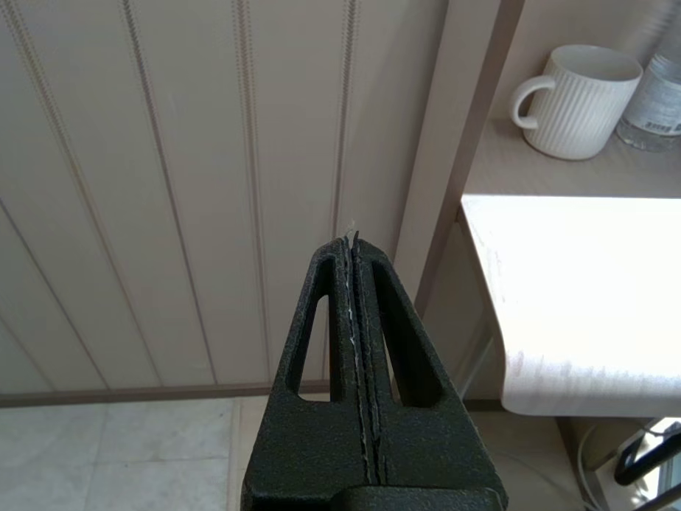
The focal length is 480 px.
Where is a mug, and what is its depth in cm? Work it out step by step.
Position in the image: (556, 119)
Edge pixels: (541, 151), (599, 46)
Size in the image = √((599 - 541)² + (151 - 46)²) = 120 px
Real size ≈ 12.5 cm
Distance = focal length · real size / size in the image = 480 · 12.5 / 120 = 50.0 cm
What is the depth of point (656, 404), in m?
0.392
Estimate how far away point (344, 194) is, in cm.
72.0
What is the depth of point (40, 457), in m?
1.036
